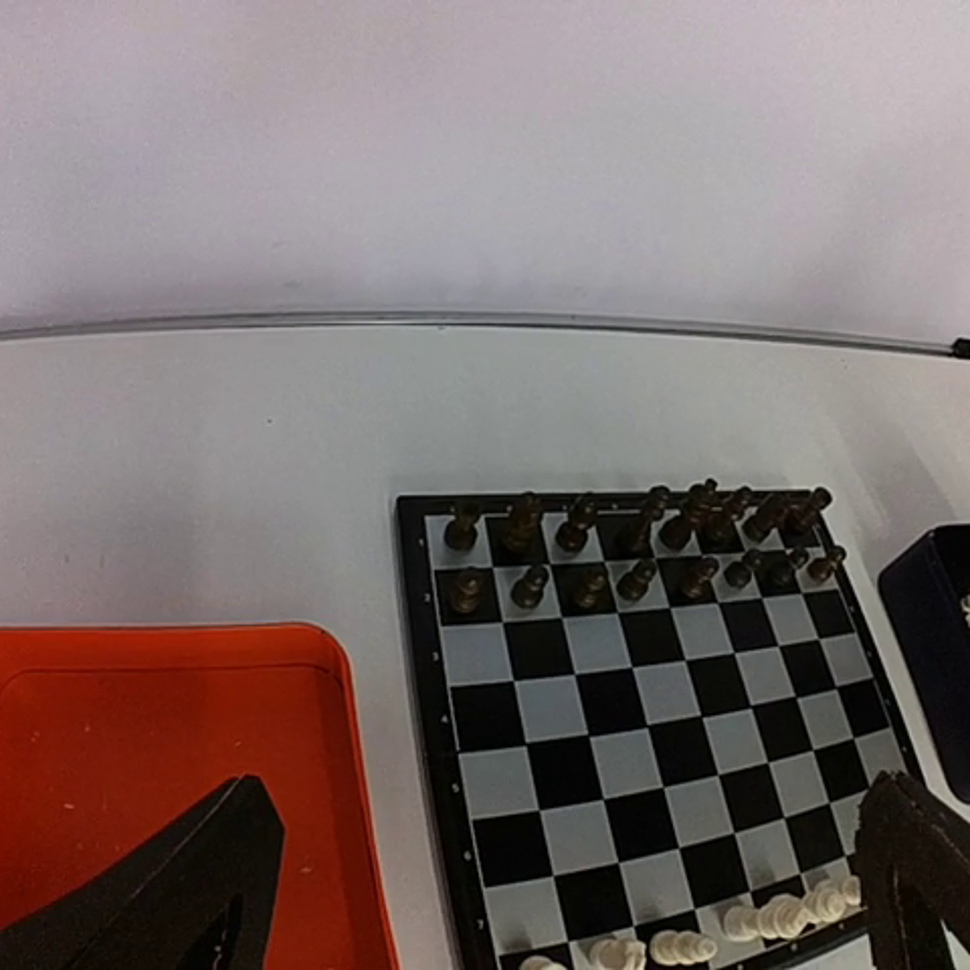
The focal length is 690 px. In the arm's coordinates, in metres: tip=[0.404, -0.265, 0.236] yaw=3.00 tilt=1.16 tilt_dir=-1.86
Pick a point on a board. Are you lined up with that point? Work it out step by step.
Board: pixel (655, 762)
Going straight down, the gripper lands at: (404, 903)
Offset right in the picture ≈ 0.114 m
Offset up in the picture ≈ 0.075 m
Picture right, in the arm's axes = (cos(yaw), sin(yaw)) = (cos(3.00), sin(3.00)) = (-0.990, 0.141)
Picture up, in the arm's axes = (-sin(yaw), cos(yaw)) = (-0.141, -0.990)
Move = offset right * picture right + offset up * picture up = 0.114 * (-0.990, 0.141) + 0.075 * (-0.141, -0.990) = (-0.123, -0.058) m
New position = tip + move = (0.404, -0.265) + (-0.123, -0.058) = (0.281, -0.323) m
Length of the move = sqrt((-0.123)^2 + (-0.058)^2) = 0.136 m
Lined up (within 0.02 m)? 0.136 >= 0.02, so no
